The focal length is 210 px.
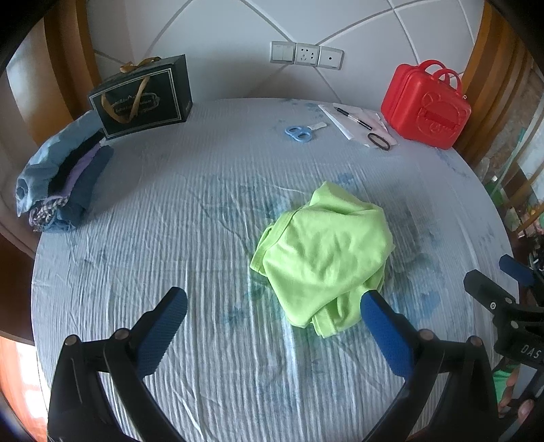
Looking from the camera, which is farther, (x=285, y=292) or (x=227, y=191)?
(x=227, y=191)

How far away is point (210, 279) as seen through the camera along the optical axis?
0.286 meters

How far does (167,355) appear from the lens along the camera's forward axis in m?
0.226

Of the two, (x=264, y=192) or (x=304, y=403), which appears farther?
(x=264, y=192)

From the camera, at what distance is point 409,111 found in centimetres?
43.1

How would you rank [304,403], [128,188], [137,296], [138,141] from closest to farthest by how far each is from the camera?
1. [304,403]
2. [137,296]
3. [128,188]
4. [138,141]

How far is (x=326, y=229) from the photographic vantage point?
0.235m

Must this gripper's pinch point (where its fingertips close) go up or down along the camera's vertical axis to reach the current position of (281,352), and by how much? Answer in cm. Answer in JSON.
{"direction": "down", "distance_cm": 12.4}

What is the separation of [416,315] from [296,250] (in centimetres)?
24.4

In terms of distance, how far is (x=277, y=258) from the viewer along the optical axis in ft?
0.832

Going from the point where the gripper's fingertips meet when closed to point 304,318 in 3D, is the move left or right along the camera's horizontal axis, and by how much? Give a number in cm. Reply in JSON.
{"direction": "right", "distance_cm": 3.6}

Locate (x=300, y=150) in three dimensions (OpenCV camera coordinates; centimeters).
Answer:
(5.8, -17.6, 43.6)

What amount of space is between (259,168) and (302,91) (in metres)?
0.500

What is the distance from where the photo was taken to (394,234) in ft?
1.131

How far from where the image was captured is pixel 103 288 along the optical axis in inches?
10.19

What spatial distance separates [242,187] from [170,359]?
11.99 inches

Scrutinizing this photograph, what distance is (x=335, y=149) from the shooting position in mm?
450

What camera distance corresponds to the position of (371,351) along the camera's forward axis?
24.4cm

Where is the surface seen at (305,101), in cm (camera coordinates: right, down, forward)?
(9.8, -40.3, 56.7)

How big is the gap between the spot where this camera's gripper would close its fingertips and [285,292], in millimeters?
123

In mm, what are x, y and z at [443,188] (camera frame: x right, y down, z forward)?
(471, -116, 438)

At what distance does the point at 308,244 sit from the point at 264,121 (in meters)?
0.391

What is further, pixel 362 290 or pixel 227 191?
pixel 227 191

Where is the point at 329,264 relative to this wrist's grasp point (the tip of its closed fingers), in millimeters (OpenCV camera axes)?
(64, 4, 106)

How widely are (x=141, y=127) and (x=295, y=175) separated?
45.6cm

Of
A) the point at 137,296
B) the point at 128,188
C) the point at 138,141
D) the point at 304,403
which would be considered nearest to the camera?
the point at 304,403

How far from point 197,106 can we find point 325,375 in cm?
70.6
